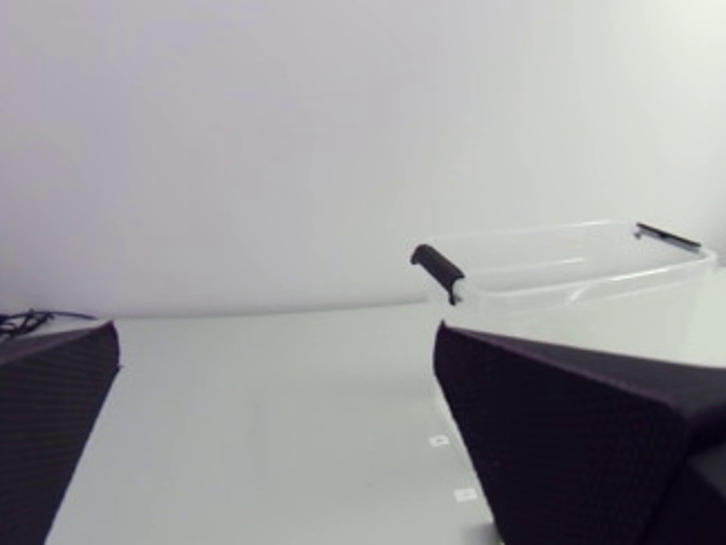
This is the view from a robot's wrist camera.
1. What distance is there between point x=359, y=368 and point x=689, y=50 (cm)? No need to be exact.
90 cm
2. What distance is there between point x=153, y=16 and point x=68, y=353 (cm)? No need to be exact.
75 cm
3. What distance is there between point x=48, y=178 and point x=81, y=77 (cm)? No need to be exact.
18 cm
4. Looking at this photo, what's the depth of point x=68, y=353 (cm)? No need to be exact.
8 cm
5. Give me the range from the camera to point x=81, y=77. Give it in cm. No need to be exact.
66 cm
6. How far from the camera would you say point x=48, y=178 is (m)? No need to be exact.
0.70 m
